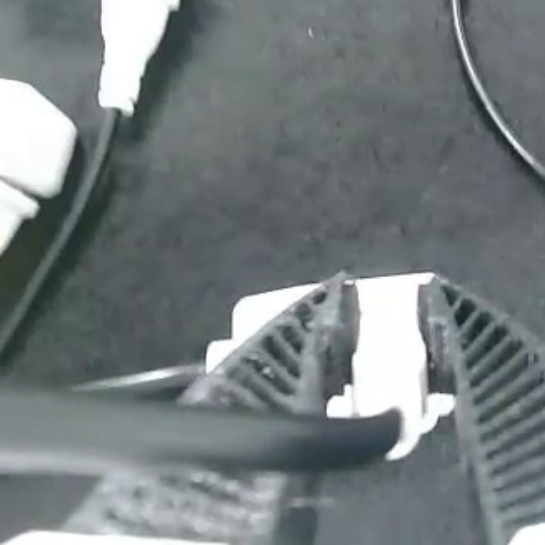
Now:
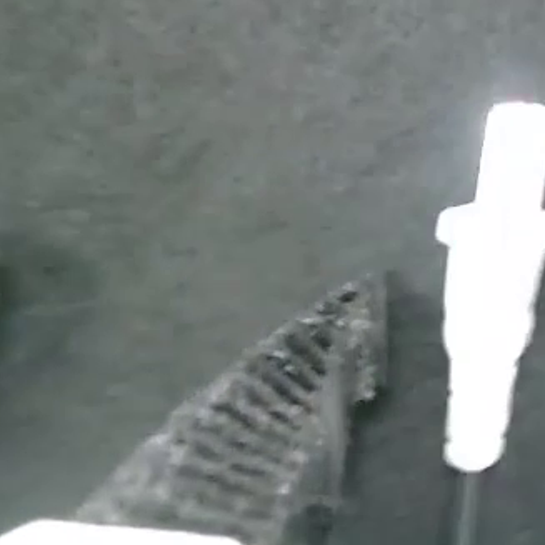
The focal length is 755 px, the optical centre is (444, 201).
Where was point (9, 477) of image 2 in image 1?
[221, 24]
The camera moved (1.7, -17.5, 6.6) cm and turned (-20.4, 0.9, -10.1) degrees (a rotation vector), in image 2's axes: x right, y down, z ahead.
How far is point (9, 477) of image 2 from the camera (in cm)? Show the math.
Match in image 1: (221, 24)
Lens distortion: small
Without the rotation = (221, 24) rotated by (20.4, -0.9, 10.1) degrees = (234, -349)
Shift in y = -349 - 477 = -826 px
Pixels from centre = -349 - 201 = -550 px
Depth = (focal length × move down - pixels from centre × move ahead) / shift = (755 × (-17.5) - (-550) × 6.6) / (-826) = (-13212.5 - (-3630)) / (-826) = -9582.5 / (-826) = 11.6 cm
